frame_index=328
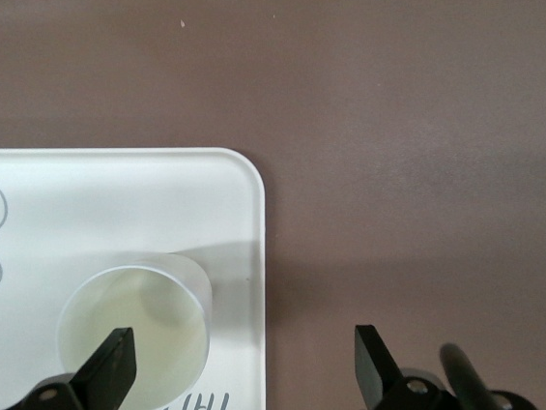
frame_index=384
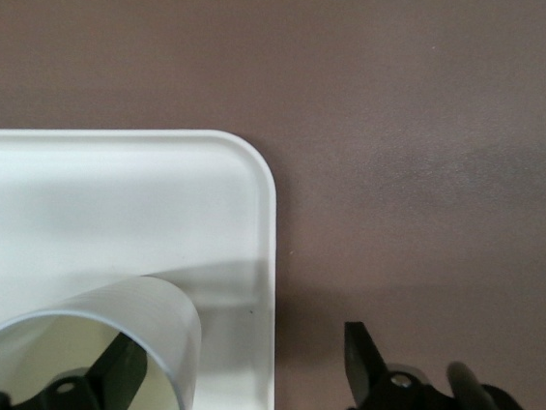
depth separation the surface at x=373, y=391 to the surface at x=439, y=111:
9cm.
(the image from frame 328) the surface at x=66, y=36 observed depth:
26cm.
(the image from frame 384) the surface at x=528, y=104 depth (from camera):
20cm.
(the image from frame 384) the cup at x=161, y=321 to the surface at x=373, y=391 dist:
8cm.
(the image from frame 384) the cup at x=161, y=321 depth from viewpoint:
14cm.
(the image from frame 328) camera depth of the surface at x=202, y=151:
26cm.
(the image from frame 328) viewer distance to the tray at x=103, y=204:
27cm.
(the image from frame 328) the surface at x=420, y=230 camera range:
27cm.
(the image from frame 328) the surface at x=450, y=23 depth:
26cm.
